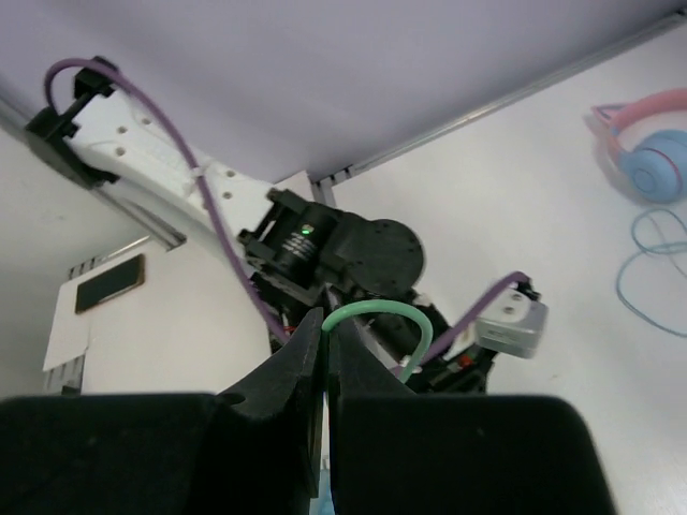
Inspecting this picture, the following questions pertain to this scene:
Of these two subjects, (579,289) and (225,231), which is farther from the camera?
(579,289)

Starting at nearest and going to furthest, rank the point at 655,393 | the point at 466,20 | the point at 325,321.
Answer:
the point at 325,321
the point at 655,393
the point at 466,20

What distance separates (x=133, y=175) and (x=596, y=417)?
0.514 meters

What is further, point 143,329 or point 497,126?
point 143,329

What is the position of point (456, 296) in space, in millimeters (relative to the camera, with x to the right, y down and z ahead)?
(149, 48, 568)

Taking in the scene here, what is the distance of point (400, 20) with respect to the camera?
618 mm

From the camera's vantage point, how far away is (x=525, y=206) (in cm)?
59.5

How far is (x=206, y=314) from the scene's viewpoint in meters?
0.720

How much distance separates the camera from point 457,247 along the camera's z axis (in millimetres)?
603

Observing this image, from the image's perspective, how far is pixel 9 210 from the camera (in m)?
0.779

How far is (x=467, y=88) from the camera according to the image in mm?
734

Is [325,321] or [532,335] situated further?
[532,335]

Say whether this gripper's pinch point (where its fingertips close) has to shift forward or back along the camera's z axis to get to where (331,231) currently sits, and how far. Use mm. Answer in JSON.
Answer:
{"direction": "forward", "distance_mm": 216}

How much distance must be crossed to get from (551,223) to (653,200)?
0.381 feet

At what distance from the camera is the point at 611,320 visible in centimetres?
48.2

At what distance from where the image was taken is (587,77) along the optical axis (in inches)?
26.11

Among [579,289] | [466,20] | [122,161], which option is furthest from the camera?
[466,20]

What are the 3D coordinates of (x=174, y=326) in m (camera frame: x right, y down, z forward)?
(-0.297, 0.115, 0.734)

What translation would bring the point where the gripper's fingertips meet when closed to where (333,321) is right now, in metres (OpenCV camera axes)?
(0.002, -0.001, -0.024)

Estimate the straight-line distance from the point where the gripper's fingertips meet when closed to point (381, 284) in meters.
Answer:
0.147

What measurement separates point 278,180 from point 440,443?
800mm

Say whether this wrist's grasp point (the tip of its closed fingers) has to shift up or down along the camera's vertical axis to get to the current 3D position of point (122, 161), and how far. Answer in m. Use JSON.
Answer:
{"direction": "up", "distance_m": 0.103}

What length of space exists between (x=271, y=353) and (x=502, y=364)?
0.326 metres

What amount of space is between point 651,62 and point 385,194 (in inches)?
17.41

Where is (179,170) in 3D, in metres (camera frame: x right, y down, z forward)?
(-0.142, -0.078, 0.363)

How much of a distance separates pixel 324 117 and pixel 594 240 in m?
0.451

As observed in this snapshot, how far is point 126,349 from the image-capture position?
0.752m
